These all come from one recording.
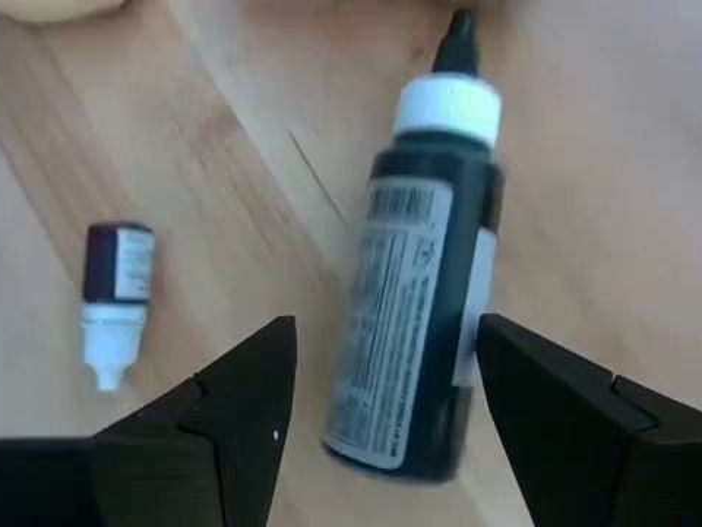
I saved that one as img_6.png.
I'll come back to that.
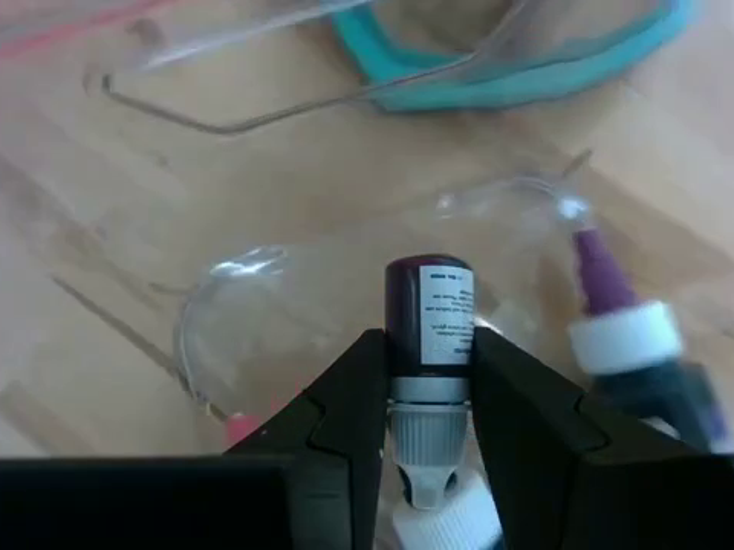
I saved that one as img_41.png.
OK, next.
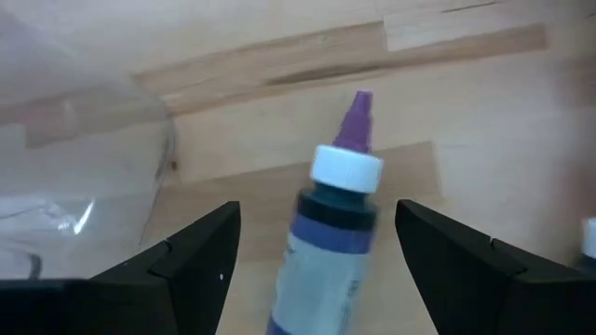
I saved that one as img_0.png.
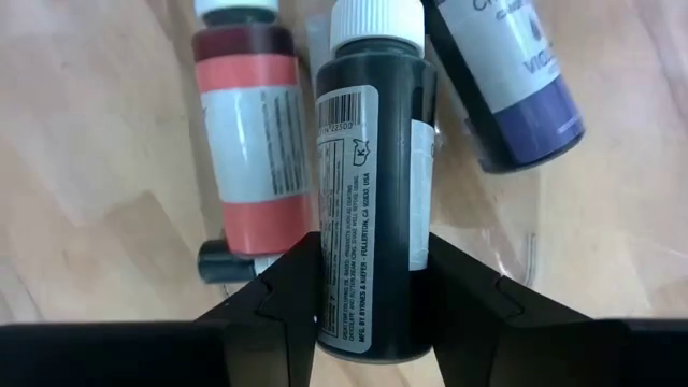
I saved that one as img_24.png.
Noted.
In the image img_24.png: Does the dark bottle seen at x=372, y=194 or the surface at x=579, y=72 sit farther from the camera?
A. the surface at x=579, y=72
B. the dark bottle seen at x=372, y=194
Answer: A.
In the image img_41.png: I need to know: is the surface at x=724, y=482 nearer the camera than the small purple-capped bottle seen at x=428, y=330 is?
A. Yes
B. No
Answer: A.
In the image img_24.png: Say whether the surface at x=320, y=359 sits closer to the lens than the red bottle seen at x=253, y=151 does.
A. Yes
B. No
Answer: B.
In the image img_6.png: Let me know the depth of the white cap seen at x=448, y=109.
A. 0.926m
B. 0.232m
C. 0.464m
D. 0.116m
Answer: D.
